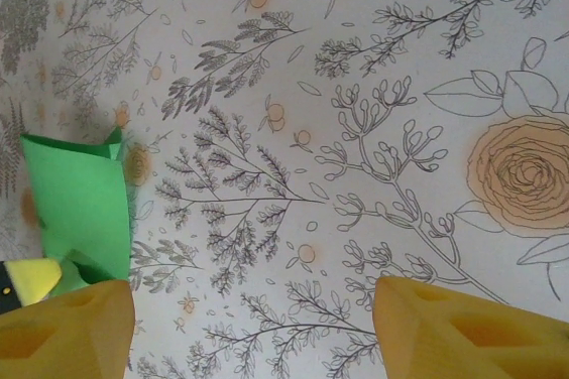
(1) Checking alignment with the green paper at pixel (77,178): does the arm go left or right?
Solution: Left.
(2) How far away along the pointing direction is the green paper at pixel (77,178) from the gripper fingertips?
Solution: 16.7 cm.
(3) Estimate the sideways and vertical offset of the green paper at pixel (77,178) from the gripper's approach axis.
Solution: Left 11.8 cm, down 6.2 cm.
